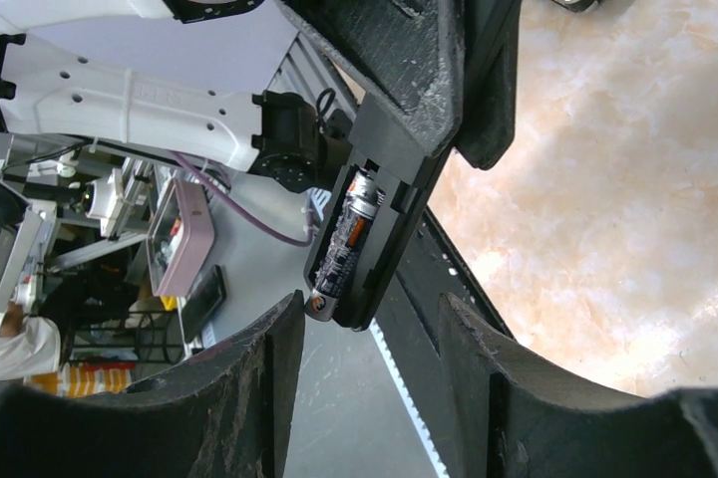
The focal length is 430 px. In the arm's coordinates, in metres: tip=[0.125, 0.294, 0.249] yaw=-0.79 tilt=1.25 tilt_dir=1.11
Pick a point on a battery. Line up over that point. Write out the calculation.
Battery: at (359, 209)
Going straight down, the gripper lands at: (370, 301)
Offset right in the image ≈ 0.012 m (as if seen from straight overhead; perspective puts the point's pixel left of the landing spot)
Offset up in the image ≈ 0.026 m
Image right, in the arm's axes = (cos(yaw), sin(yaw)) = (cos(-0.79), sin(-0.79)) = (0.704, -0.710)
Image up, in the arm's axes = (-sin(yaw), cos(yaw)) = (0.710, 0.704)
Move = offset right × image right + offset up × image up = 0.012 × (0.704, -0.710) + 0.026 × (0.710, 0.704) = (0.027, 0.010) m
Goal = tip + move = (0.125, 0.294) + (0.027, 0.010) = (0.152, 0.304) m
Distance to move = √(0.027² + 0.010²) = 0.029 m
Lined up before moving (within 0.02 m)? 0.029 ≥ 0.02, so no
